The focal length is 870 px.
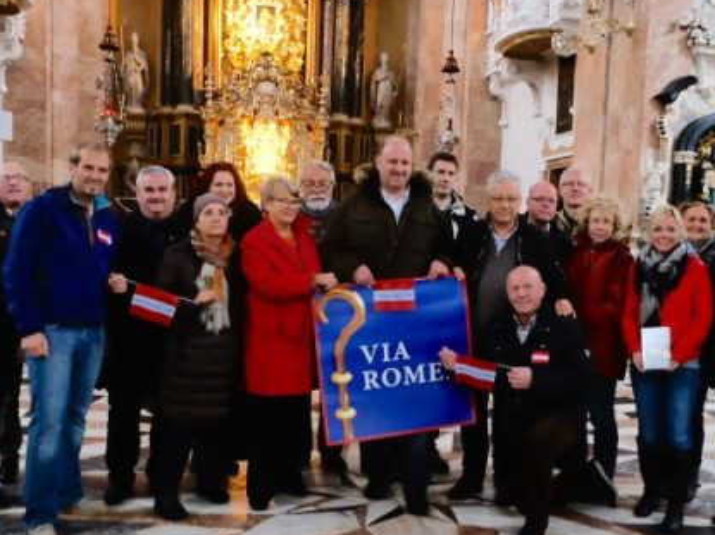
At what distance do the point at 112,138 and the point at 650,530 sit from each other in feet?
59.2

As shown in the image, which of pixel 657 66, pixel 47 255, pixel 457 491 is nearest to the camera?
pixel 47 255

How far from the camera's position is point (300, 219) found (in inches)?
182

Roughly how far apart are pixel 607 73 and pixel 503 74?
236 inches

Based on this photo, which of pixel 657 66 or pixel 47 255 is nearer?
pixel 47 255

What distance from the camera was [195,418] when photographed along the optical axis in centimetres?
441

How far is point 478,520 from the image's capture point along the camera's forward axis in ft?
14.8

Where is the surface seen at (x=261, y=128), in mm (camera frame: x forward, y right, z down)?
(26076, -2833, -4116)

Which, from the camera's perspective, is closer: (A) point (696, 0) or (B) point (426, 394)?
(B) point (426, 394)

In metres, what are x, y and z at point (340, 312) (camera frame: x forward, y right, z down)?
(4.50, -0.09, 0.23)

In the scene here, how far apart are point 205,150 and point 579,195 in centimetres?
2143

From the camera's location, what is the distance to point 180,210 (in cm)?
487

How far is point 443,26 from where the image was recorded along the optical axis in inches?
851

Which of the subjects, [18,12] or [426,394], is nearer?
[426,394]

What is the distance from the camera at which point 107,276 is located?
4.41m

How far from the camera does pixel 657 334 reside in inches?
171

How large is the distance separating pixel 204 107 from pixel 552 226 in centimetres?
2195

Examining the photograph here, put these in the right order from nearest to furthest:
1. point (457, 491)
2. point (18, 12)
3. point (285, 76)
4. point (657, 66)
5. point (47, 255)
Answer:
point (47, 255) → point (457, 491) → point (657, 66) → point (18, 12) → point (285, 76)

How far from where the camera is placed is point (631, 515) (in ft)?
15.4

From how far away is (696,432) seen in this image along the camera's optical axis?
4526 millimetres

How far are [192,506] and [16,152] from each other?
1251 centimetres

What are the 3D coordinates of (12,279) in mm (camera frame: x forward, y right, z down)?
(4018, -1550, 57)

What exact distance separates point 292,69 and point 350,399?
23.4m
